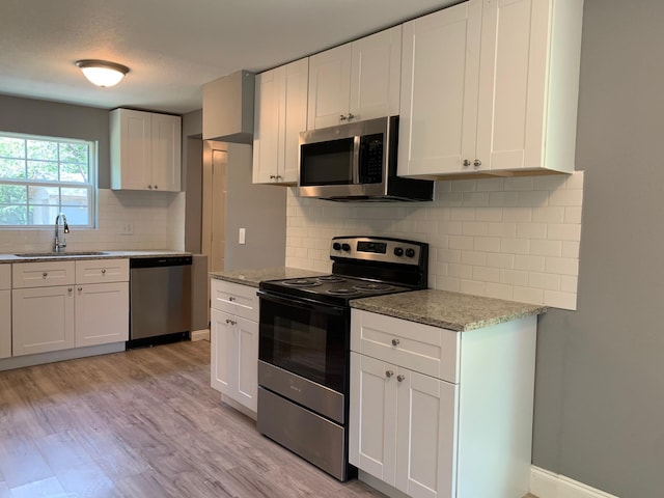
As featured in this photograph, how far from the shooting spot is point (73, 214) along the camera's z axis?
15.9ft

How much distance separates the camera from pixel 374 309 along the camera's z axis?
219cm

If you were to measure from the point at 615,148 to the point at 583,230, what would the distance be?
36cm

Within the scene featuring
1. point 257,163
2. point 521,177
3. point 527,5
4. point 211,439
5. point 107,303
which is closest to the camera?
point 527,5

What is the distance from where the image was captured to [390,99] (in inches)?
100

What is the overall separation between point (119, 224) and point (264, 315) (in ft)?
9.60

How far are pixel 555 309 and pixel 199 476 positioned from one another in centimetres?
188

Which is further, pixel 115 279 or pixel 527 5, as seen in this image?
pixel 115 279

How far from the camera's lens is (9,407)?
3.24 m

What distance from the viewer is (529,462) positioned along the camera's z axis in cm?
233

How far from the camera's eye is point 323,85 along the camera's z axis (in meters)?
2.96

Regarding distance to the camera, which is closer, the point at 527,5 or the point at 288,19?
the point at 527,5

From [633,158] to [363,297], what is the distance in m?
1.28

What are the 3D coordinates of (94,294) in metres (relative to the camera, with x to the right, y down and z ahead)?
(-2.08, 0.40, 4.36)

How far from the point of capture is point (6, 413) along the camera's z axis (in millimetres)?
3143

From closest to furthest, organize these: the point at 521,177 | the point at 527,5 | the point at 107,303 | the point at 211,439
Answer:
the point at 527,5 < the point at 521,177 < the point at 211,439 < the point at 107,303

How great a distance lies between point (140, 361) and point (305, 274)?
1960mm

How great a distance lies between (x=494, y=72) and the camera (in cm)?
211

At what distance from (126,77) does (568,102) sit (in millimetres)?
3066

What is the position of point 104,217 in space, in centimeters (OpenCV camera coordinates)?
(-227, -32, 495)

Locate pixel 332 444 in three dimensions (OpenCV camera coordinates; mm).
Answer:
(3, 949, 2412)

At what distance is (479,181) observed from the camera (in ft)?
8.27

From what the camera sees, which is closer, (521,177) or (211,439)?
(521,177)
